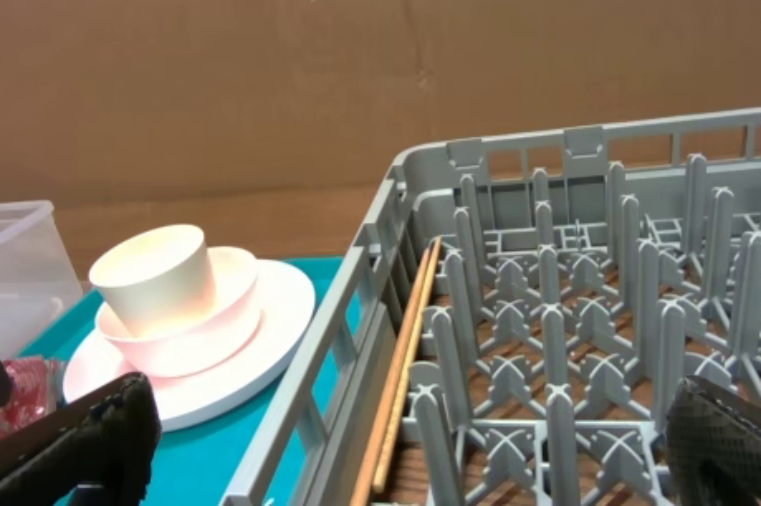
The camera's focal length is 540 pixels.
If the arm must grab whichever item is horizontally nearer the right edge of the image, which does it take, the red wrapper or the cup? the cup
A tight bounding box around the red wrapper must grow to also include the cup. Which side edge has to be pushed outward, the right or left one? right
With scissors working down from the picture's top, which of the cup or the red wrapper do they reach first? the cup
